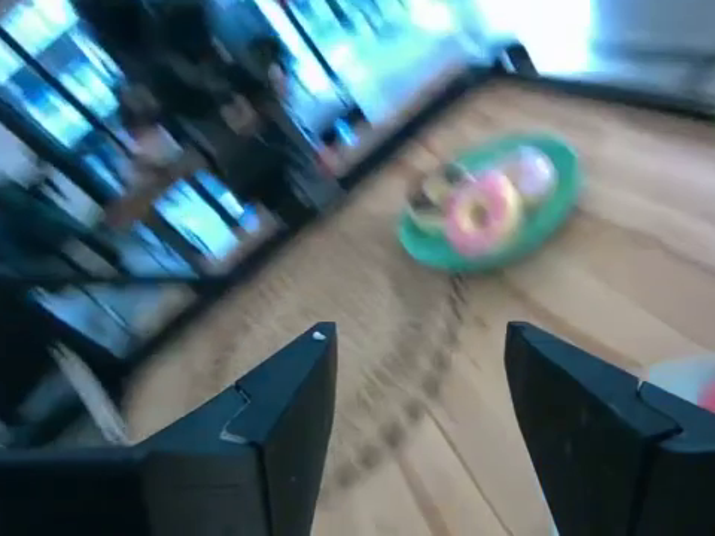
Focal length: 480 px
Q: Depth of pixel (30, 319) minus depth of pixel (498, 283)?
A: Pixel (30, 319) sits 21.8 cm further back.
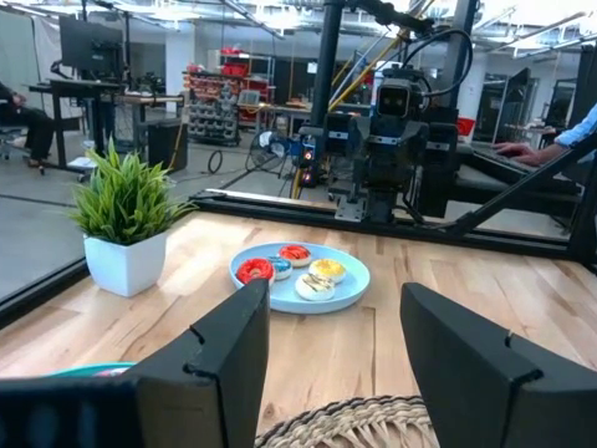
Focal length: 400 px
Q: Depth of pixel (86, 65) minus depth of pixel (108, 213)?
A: Pixel (86, 65) sits 308.4 cm further back.
